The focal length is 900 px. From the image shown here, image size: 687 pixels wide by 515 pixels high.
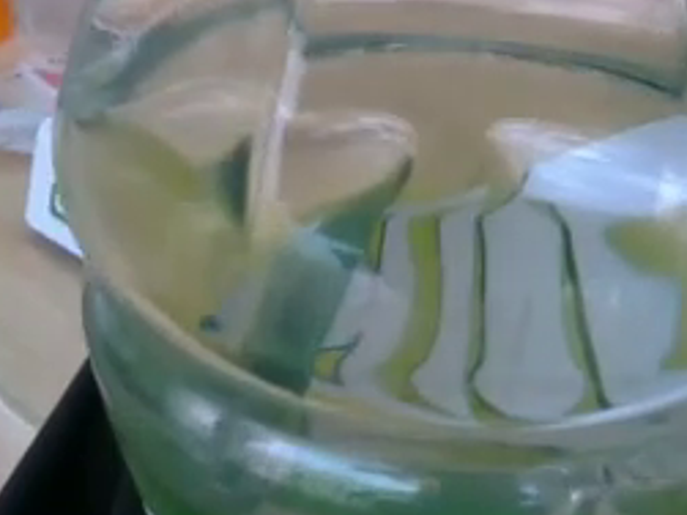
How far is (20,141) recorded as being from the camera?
480 millimetres

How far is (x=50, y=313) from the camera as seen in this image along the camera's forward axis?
38.1cm

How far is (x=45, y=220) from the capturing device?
416 mm

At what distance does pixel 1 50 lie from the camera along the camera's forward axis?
581 millimetres
